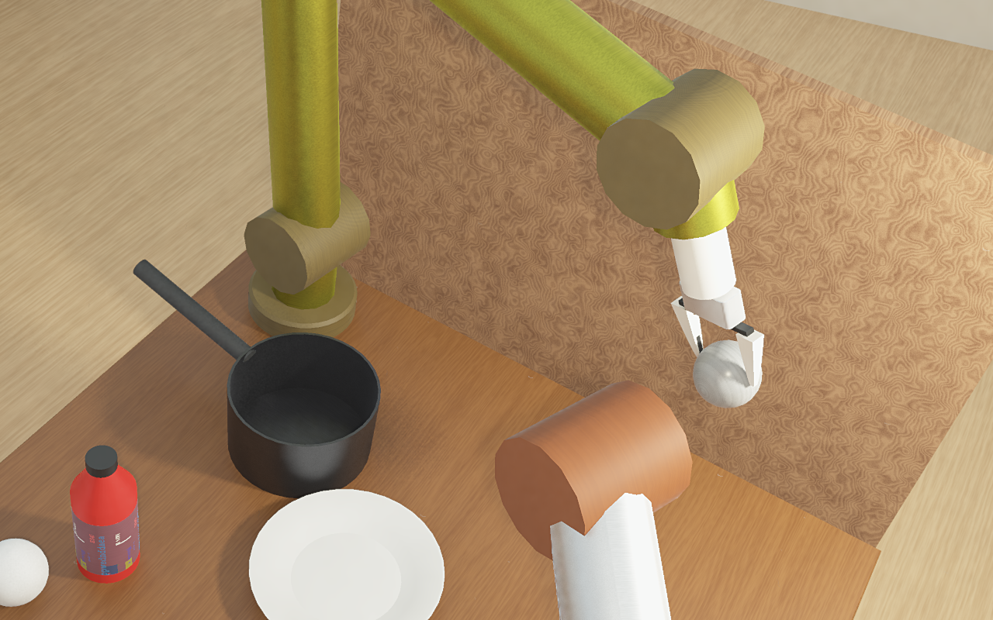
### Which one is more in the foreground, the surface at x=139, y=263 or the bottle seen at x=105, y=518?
the bottle seen at x=105, y=518

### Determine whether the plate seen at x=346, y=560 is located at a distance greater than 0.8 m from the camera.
yes

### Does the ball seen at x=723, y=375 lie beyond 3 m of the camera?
no

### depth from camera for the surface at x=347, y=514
roughly 1.46 m

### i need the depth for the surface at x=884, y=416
roughly 1.65 m

